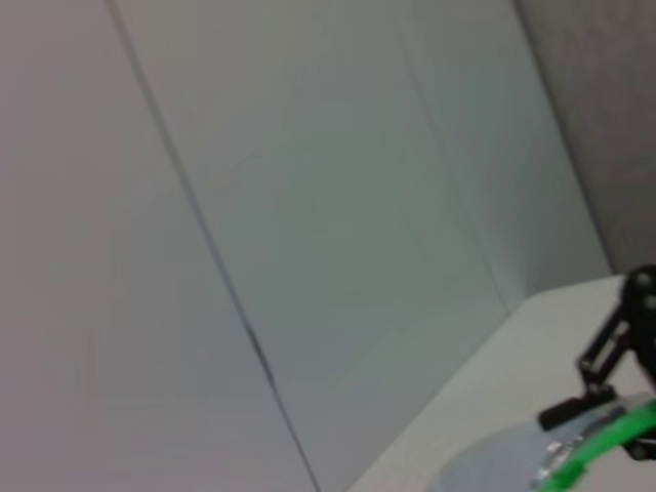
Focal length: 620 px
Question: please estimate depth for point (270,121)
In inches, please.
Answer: 24 in

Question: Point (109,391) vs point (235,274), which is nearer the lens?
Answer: point (109,391)

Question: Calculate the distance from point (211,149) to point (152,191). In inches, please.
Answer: 3 in

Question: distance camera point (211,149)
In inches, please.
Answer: 22 in

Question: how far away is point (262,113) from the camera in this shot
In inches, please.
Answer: 24 in

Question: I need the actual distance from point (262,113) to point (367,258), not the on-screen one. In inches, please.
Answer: 7 in

